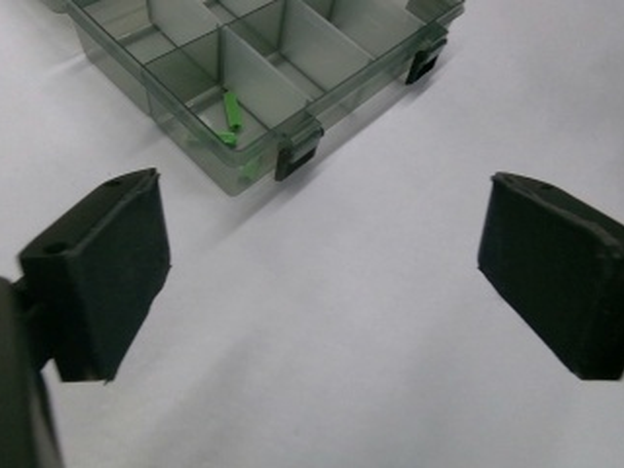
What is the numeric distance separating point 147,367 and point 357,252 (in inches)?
4.34

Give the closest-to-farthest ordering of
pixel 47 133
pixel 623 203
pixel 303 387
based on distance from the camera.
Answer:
pixel 303 387 < pixel 47 133 < pixel 623 203

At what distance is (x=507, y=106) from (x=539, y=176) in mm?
57

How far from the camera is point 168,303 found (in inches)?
7.24

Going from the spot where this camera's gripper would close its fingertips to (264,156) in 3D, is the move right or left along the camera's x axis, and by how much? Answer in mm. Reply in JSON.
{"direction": "left", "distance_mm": 24}

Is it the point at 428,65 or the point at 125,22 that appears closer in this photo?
the point at 125,22

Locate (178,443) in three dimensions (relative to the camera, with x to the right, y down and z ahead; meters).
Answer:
(-0.051, 0.080, 0.160)

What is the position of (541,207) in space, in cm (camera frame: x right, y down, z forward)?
(4.6, -0.5, 8.6)

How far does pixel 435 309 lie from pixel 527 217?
0.415ft

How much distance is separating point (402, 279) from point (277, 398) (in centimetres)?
8.4

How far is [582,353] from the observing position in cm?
7.9

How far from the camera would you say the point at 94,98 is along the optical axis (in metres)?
0.226

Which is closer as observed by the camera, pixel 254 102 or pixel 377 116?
pixel 254 102

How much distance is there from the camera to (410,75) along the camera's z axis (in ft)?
0.874

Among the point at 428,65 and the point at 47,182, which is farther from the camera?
the point at 428,65

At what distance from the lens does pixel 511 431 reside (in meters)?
0.189

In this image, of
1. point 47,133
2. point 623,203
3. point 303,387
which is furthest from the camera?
point 623,203

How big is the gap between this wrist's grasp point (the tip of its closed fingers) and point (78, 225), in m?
0.055

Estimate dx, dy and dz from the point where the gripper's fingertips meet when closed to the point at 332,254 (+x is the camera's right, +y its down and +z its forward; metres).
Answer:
(0.008, 0.015, 0.104)

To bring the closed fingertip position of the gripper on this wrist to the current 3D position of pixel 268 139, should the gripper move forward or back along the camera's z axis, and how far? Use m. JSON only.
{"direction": "forward", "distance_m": 0.080}

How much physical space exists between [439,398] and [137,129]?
20.0 centimetres

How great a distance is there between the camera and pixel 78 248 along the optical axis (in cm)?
6.9

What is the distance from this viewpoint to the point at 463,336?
0.205 meters

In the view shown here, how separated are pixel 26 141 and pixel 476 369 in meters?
0.245

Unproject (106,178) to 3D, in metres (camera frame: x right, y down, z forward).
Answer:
(-0.101, -0.027, 0.205)

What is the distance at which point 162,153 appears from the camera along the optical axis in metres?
0.218

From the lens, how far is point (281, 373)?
18.0cm
